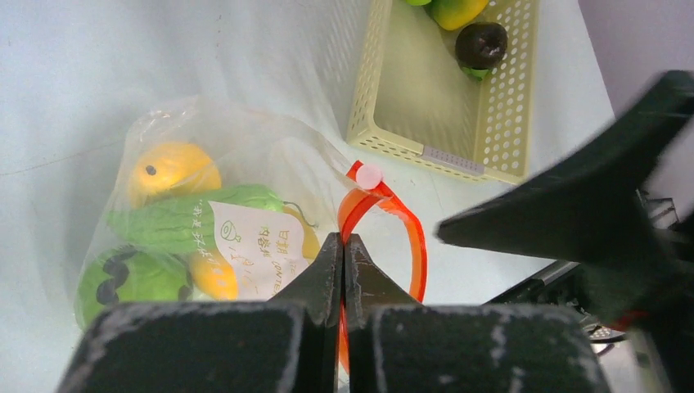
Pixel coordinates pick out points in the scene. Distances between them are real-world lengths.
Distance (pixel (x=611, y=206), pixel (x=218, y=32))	14.9 inches
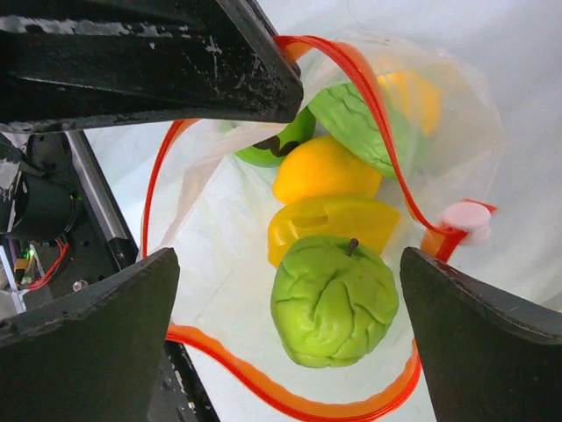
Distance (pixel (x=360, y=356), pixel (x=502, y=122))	9.5 inches
